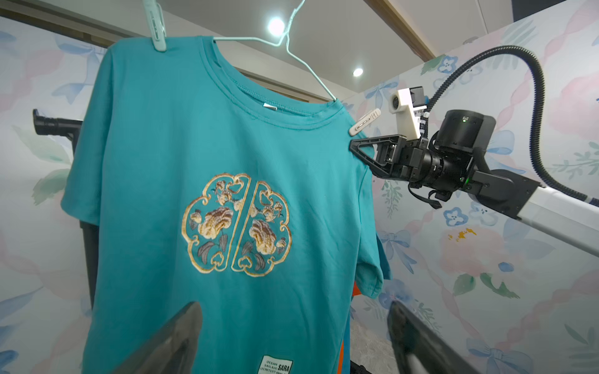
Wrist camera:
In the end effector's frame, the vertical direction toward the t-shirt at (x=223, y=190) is down.
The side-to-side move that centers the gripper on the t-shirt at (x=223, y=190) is 0.097 metres left.
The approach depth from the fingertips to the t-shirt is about 0.192 metres.
